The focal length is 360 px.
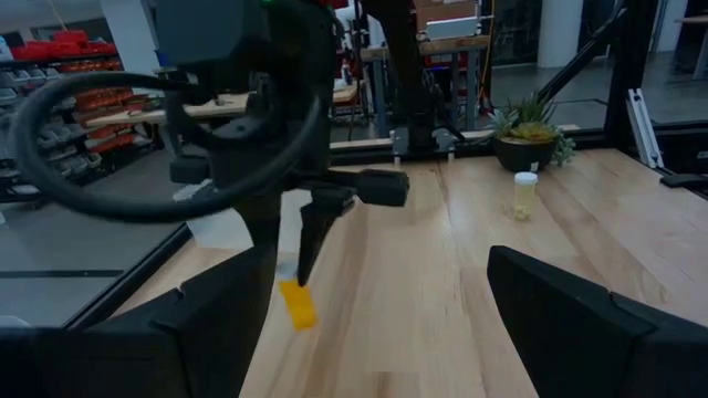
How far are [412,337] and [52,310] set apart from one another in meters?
2.308

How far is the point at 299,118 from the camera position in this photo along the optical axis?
0.232 meters

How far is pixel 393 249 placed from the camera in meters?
0.451

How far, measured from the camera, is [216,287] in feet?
0.242

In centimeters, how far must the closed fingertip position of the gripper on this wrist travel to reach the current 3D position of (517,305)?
3.7

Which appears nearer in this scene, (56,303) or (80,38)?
(56,303)

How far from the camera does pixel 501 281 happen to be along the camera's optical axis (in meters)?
0.100

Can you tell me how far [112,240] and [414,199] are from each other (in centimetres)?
270.2

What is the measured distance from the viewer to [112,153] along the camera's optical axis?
4073 millimetres

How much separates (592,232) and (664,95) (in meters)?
4.547

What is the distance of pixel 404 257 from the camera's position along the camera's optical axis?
433mm

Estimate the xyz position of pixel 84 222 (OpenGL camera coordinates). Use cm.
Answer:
(-222.1, -16.4, -289.0)

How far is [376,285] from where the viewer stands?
0.390 meters

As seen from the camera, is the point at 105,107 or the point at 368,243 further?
the point at 105,107

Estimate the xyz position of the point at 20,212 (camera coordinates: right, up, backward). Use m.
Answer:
(-3.125, -0.094, -3.290)

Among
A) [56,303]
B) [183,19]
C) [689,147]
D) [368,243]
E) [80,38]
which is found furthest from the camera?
[80,38]

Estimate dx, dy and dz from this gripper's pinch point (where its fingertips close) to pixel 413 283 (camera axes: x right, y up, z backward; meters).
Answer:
(0.051, -0.068, -0.278)

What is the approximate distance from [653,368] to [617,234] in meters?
0.452

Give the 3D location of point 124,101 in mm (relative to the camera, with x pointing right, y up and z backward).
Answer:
(-2703, 1181, -4123)

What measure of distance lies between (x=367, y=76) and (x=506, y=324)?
8.273ft

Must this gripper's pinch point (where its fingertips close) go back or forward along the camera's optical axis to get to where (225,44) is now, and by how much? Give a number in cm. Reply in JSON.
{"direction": "forward", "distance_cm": 6.8}

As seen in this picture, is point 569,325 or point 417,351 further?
point 417,351

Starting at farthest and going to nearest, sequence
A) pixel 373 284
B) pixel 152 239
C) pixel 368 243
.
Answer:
pixel 152 239
pixel 368 243
pixel 373 284

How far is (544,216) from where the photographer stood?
48.2cm

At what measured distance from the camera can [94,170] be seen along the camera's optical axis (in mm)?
3728

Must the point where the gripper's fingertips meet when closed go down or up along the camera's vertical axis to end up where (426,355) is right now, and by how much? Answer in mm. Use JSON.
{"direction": "down", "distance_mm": 109}

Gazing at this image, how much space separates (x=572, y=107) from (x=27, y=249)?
16.337ft
